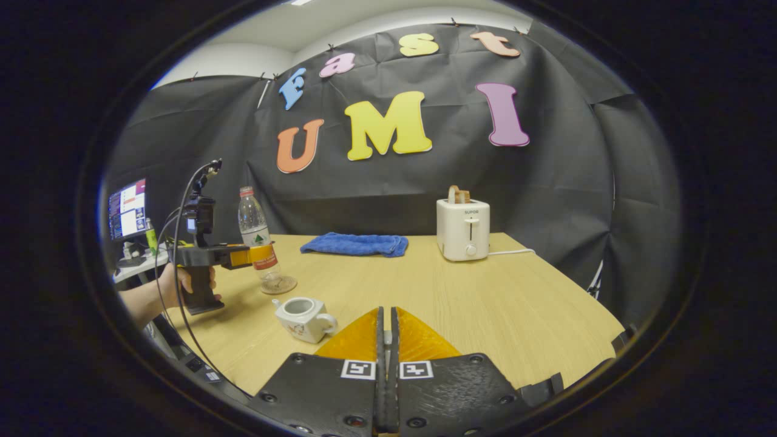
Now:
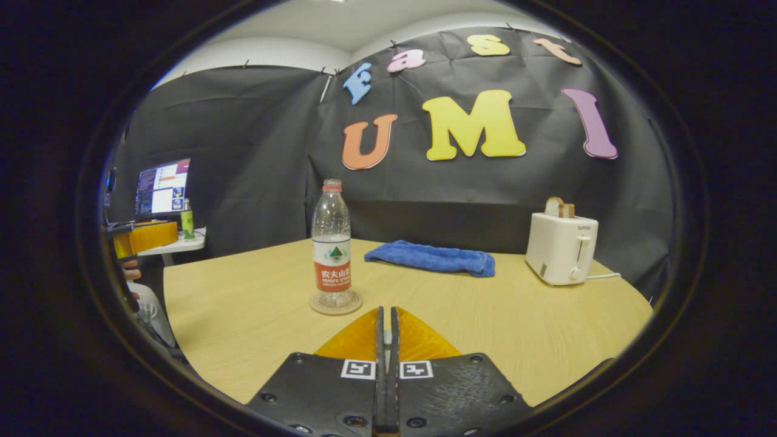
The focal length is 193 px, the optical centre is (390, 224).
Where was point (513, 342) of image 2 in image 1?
[403, 302]
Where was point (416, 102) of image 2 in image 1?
[340, 107]
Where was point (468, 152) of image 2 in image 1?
[382, 150]
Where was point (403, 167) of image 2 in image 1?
[329, 167]
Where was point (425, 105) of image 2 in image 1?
[347, 110]
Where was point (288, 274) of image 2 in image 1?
[243, 271]
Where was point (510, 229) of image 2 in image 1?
[422, 215]
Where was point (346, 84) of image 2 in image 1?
[281, 89]
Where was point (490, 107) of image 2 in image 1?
[403, 108]
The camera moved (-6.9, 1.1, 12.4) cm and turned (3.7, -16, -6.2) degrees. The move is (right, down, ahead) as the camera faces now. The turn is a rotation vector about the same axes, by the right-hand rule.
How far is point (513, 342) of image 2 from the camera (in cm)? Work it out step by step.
Match in image 1: (403, 302)
Lens distortion: too large to triangulate
Depth ≈ 16.5 cm
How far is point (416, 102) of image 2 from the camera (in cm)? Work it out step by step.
Match in image 1: (340, 107)
Lens distortion: too large to triangulate
Depth ≈ 68.8 cm
